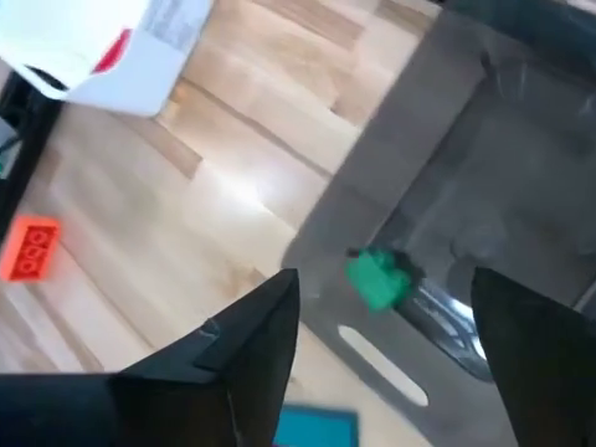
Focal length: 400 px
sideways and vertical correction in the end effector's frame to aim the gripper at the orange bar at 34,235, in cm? 33.0cm to the left; 9.4cm down
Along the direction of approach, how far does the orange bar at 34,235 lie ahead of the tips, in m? 0.267m
